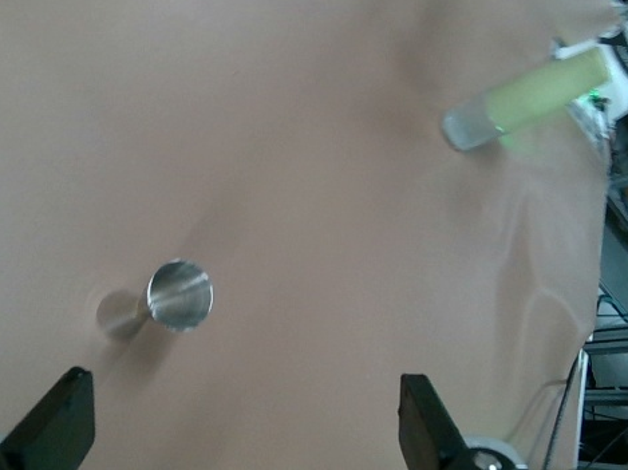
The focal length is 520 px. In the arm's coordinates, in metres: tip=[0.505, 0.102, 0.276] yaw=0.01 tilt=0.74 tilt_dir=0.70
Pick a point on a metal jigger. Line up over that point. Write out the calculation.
Metal jigger: pixel (186, 281)
Going straight down, the gripper lands at: (49, 384)
Gap right in the image ≈ 0.061 m
Gap up in the image ≈ 0.066 m
Image right, in the arm's axes = (cos(yaw), sin(yaw)) = (cos(0.01), sin(0.01)) = (1.000, 0.010)
Image up, in the arm's axes = (-sin(yaw), cos(yaw)) = (-0.010, 1.000)
Move = gap right × image right + gap up × image up = 0.061 × (1.000, 0.010) + 0.066 × (-0.010, 1.000) = (0.060, 0.067) m
Target = tip + move = (0.505, 0.102) + (0.060, 0.067) = (0.565, 0.169) m
Length of the move = √(0.060² + 0.067²) = 0.090 m
Lined up to begin with (within 0.02 m)? 0.090 ≥ 0.02, so no
